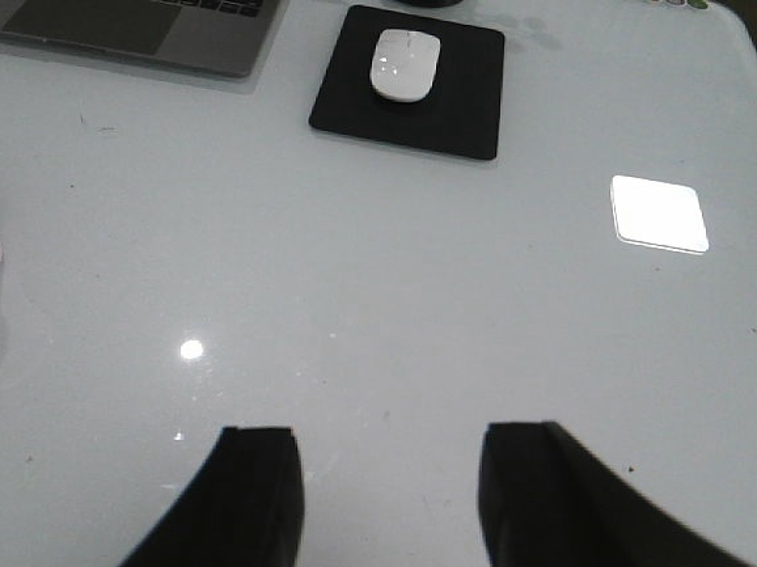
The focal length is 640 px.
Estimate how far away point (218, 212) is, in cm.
48.2
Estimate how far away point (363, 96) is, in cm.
58.3
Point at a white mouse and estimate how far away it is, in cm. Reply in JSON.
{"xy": [404, 62], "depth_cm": 58.4}
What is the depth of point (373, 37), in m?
0.642
